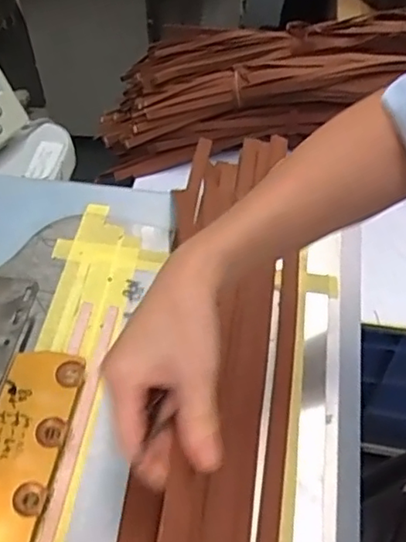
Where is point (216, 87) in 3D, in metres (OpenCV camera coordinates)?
(0.025, -0.340, 1.096)

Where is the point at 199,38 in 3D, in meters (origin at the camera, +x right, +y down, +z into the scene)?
(-0.008, -0.480, 1.211)

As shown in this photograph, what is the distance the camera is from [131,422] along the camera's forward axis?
350 millimetres

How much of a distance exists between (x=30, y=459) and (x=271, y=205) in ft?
0.852

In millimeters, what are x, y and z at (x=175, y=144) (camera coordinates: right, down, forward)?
(-53, -244, 1136)

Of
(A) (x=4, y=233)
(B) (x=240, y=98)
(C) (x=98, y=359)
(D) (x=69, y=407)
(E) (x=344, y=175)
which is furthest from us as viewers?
(B) (x=240, y=98)

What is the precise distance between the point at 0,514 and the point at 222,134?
2.749 ft

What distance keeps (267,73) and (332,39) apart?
165 millimetres

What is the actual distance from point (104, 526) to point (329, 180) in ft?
0.964

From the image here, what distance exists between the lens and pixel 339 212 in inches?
16.59

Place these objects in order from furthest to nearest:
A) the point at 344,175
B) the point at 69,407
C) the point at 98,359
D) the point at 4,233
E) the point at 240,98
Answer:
the point at 240,98
the point at 4,233
the point at 98,359
the point at 69,407
the point at 344,175

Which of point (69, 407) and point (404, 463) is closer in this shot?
point (69, 407)

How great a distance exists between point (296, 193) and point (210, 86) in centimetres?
76.2

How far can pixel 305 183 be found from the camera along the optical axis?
0.397m

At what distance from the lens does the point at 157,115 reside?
1114mm

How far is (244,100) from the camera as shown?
43.11 inches

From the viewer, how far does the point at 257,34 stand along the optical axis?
46.06 inches

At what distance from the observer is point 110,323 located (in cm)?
54.6

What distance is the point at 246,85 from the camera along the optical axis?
1.083 meters

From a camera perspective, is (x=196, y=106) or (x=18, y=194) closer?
(x=18, y=194)

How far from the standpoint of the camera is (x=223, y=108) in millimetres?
1103

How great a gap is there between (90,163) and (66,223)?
1.793ft
